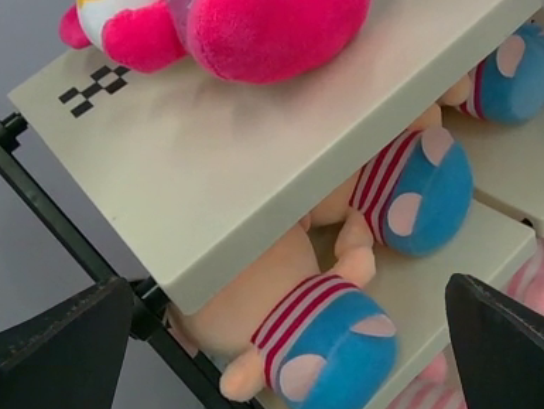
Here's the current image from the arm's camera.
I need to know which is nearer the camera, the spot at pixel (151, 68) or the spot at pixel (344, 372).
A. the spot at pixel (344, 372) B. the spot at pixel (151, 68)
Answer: B
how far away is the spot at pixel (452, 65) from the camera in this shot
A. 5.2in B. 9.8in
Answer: B
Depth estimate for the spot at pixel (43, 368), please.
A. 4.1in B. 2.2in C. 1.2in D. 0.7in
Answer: A
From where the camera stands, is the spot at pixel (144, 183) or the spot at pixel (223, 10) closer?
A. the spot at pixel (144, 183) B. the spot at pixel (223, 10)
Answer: B
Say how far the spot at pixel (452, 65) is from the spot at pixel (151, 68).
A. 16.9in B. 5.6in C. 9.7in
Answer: B
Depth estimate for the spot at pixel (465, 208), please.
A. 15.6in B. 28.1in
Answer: A
